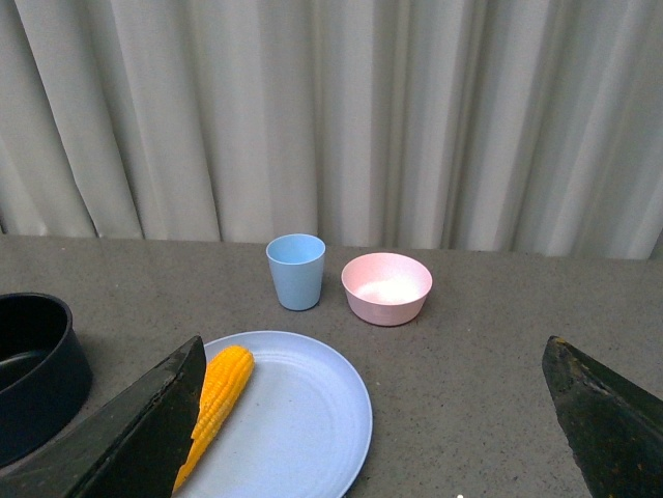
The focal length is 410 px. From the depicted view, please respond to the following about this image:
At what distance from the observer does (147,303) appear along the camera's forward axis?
57.2 cm

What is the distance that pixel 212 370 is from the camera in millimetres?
402

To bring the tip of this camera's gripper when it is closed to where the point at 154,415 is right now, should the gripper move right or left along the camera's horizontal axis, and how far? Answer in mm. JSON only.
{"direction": "left", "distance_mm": 40}

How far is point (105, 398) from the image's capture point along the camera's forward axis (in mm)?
431

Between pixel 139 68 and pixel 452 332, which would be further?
pixel 139 68

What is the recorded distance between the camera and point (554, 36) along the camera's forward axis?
0.55 metres

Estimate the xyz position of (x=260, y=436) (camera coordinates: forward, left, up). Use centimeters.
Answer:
(38.5, 6.7, -17.0)

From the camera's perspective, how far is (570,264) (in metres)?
0.65

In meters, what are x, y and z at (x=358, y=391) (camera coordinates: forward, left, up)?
(0.402, -0.026, -0.134)

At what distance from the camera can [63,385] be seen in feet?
1.29

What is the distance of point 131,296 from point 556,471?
551mm

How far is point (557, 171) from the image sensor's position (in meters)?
0.63

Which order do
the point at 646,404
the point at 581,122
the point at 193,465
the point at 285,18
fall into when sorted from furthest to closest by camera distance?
the point at 581,122 → the point at 285,18 → the point at 193,465 → the point at 646,404

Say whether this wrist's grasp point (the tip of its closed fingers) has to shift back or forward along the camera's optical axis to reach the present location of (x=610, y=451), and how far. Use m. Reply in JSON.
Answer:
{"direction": "back", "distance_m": 0.022}

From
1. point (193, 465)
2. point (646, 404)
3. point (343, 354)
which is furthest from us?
point (343, 354)

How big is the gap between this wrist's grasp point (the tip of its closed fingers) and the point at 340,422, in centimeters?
32.3

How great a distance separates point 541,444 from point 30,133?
792 millimetres

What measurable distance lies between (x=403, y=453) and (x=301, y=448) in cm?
9.2

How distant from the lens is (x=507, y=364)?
46.4 centimetres

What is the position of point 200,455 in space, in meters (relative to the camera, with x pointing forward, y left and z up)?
(0.359, 0.115, -0.177)

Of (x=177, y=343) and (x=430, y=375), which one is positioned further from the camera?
(x=177, y=343)

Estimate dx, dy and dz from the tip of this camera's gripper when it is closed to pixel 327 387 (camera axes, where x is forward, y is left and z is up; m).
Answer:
(0.327, 0.012, -0.116)

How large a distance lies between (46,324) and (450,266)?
54.7 cm

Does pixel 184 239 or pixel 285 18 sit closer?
pixel 285 18

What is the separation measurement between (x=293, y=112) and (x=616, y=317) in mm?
522

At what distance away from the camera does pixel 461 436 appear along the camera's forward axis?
1.267 feet

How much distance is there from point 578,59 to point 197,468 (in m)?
0.68
